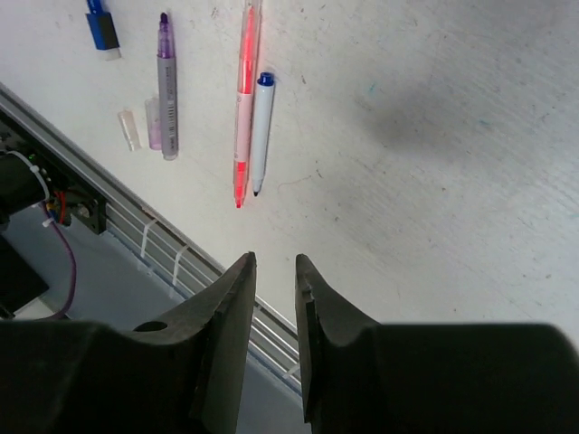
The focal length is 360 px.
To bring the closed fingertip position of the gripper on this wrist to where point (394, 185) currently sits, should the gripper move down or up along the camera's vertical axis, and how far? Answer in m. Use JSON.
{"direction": "up", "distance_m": 0.038}

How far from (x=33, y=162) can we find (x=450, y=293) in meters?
0.450

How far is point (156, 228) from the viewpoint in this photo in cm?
37.4

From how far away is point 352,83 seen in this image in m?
0.184

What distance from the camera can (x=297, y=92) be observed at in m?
0.203

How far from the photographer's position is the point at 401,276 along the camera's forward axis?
235 mm

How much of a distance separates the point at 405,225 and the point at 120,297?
1.545 feet

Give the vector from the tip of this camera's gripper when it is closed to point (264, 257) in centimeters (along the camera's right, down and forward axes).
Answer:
(-1.5, 1.3, 15.0)

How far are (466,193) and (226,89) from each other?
0.515ft

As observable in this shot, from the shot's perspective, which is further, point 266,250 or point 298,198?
point 266,250

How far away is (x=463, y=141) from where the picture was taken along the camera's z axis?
6.75 inches

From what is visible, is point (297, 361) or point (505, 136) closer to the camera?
point (505, 136)

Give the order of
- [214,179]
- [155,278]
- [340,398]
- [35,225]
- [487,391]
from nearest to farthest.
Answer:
[487,391]
[340,398]
[214,179]
[155,278]
[35,225]

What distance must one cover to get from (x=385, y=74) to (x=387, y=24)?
22 mm

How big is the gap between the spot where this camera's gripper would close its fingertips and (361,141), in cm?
9.2

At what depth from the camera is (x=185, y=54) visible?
230mm

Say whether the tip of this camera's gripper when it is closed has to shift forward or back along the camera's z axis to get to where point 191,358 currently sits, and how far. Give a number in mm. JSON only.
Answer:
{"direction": "back", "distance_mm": 91}

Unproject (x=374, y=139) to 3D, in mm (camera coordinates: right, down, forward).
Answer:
(47, -45, 194)

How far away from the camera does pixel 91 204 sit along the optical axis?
15.89 inches

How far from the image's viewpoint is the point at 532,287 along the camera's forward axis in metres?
0.192

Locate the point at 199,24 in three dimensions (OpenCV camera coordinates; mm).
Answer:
(-55, -120, 213)

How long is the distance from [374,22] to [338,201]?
0.103 metres

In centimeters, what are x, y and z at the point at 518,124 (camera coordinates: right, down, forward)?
(10.2, -4.4, 15.6)

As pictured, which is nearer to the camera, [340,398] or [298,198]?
[340,398]

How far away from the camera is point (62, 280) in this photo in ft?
2.136

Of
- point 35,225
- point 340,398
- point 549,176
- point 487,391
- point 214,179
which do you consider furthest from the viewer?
point 35,225

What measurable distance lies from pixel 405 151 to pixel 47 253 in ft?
2.141
